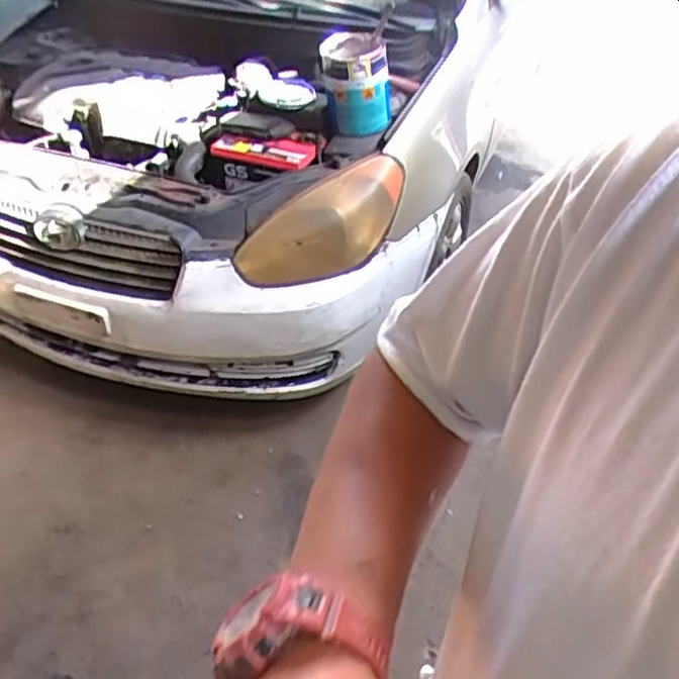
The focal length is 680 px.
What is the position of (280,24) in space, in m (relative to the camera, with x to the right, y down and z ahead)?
(-0.181, -0.962, 2.090)

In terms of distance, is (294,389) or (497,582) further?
(294,389)

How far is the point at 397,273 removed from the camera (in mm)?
1758

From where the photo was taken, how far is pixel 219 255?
5.304 feet

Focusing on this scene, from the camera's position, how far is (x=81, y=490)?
1.853 meters

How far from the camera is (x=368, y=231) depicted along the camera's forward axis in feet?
5.457

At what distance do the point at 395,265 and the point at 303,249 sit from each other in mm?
259

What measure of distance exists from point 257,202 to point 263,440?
70.9cm

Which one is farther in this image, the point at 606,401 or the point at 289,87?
the point at 289,87

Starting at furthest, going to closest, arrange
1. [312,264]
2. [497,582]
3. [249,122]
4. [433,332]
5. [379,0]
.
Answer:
[379,0] → [249,122] → [312,264] → [433,332] → [497,582]

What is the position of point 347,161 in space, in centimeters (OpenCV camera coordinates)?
(1.9, -44.0, 168.9)

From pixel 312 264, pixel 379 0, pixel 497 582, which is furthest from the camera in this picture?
pixel 379 0

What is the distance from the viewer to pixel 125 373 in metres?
1.899

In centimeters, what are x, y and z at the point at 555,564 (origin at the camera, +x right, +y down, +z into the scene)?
(8.9, 9.3, 28.3)

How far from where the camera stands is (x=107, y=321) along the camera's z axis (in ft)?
5.669

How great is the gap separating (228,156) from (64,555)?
1100mm

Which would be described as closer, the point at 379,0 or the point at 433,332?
the point at 433,332

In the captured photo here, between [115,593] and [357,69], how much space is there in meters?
1.381

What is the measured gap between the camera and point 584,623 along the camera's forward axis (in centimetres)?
26.2

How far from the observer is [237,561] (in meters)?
1.774

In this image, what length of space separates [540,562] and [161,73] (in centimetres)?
209.9

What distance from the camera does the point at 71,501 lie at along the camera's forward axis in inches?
71.52

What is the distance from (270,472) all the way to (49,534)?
58.7 centimetres
